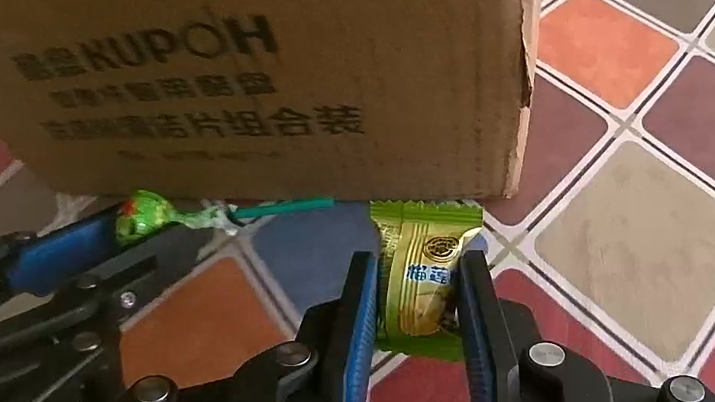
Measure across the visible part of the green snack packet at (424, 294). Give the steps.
Real size ~ 4.0 cm
Endpoints: (424, 356), (426, 203)
Size in pixels = sqrt((426 - 424)**2 + (356 - 203)**2) = 153 px
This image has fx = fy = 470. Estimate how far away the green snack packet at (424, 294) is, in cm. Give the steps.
Depth = focal length * real size / size in pixels = 470 * 4.0 / 153 = 12.3 cm
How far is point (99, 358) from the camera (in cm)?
7.2
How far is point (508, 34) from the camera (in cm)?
10.4
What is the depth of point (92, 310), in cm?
8.5
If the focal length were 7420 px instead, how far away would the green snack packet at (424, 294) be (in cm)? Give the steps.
Depth = focal length * real size / size in pixels = 7420 * 4.0 / 153 = 194.0 cm
